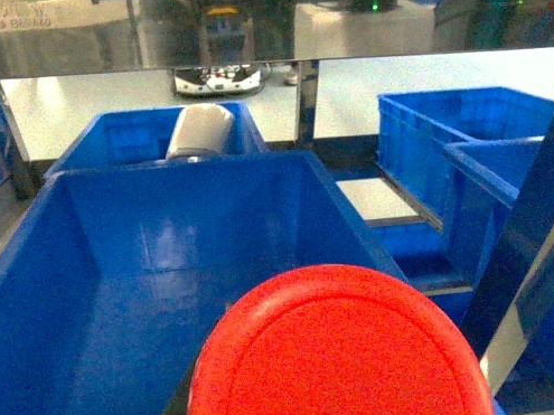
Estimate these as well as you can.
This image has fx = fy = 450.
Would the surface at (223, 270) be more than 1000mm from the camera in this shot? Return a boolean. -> False
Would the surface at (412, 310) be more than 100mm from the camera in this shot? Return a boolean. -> False
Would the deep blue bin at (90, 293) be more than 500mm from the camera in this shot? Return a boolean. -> True
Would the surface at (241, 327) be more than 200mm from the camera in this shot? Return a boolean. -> False
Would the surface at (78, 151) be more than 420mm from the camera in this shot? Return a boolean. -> True
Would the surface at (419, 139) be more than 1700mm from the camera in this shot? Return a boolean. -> False
